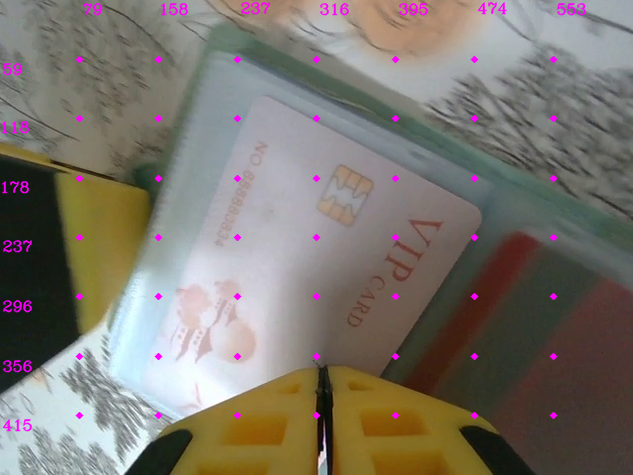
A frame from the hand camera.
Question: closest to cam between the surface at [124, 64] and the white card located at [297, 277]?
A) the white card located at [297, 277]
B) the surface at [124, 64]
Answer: A

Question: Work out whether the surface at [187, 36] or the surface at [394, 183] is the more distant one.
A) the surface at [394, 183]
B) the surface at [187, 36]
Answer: B

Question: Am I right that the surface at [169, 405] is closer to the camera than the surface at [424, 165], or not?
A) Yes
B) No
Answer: B

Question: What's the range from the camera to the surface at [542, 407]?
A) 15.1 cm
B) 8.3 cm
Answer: B

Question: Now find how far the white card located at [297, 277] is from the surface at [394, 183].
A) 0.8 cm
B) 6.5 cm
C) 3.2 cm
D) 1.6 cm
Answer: C

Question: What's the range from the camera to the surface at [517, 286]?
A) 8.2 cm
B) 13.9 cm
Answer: A

